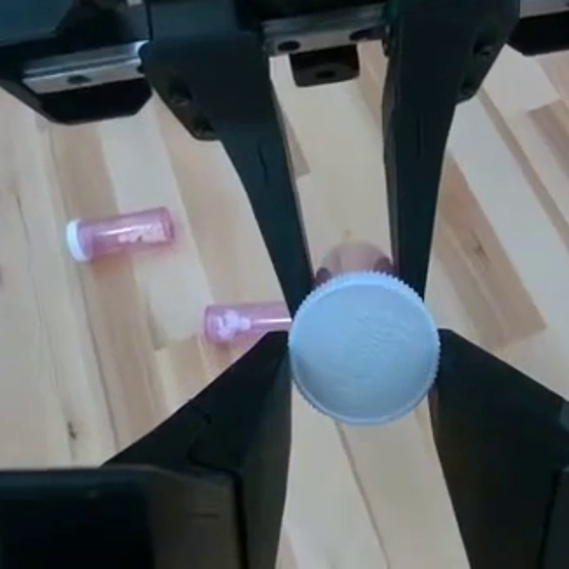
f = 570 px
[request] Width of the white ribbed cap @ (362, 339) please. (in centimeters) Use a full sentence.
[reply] From the image, the width of the white ribbed cap @ (362, 339) is estimated at 2.5 cm.
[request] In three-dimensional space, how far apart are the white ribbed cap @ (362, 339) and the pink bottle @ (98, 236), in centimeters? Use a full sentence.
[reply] distance from the white ribbed cap @ (362, 339) to the pink bottle @ (98, 236) is roughly 30.0 cm
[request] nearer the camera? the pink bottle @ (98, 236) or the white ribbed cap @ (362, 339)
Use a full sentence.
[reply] Comparing how far the pink bottle @ (98, 236) and the white ribbed cap @ (362, 339) are from the camera, the nearer is the white ribbed cap.
